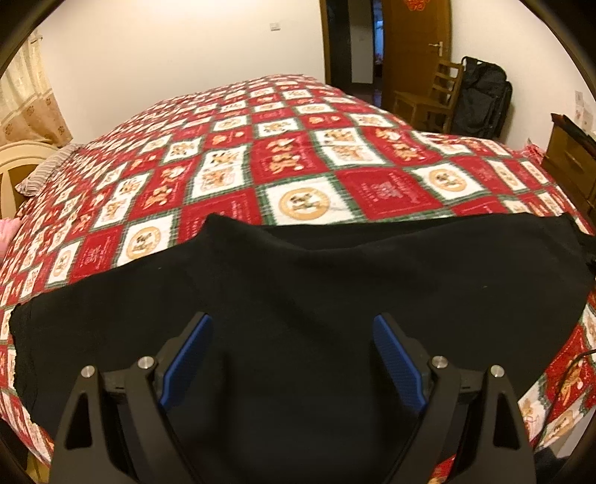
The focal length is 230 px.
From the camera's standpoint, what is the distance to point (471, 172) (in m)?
0.236

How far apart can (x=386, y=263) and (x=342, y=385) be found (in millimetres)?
90

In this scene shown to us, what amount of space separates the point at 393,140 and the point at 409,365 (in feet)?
1.247

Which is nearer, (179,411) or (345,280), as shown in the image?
(179,411)

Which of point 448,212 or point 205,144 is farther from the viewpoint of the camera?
point 205,144

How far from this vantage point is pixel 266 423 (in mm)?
102

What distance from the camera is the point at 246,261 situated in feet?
0.558

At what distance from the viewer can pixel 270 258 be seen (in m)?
0.167

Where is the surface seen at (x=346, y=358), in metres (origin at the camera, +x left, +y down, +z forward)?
(-0.033, 0.063, 0.124)

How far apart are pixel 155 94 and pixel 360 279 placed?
2126mm

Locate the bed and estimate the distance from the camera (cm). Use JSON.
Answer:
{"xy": [298, 156], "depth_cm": 30.2}

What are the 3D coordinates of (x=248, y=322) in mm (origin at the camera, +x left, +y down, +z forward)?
(28, 45, 145)

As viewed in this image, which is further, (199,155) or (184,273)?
(199,155)

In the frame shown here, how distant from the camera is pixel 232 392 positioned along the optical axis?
0.381ft

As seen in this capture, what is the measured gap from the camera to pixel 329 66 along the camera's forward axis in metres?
1.667

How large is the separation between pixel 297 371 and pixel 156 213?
262 mm

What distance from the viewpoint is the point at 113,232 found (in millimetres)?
250

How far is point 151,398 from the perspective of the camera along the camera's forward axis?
49mm
